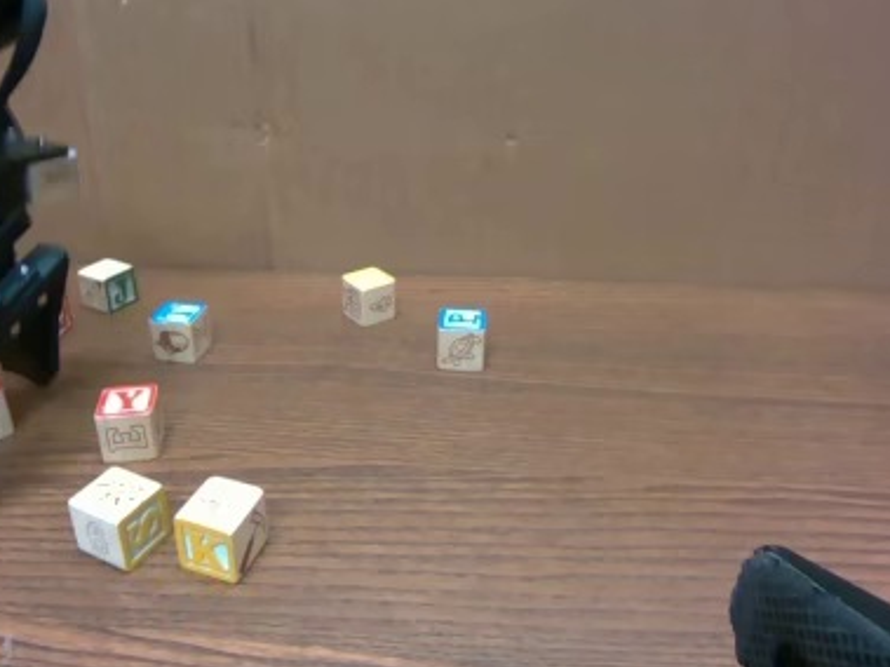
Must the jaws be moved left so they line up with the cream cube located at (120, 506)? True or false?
True
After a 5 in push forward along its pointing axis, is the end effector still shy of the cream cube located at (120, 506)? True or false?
True
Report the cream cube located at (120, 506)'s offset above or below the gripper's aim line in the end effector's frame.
Down by 5.9 in
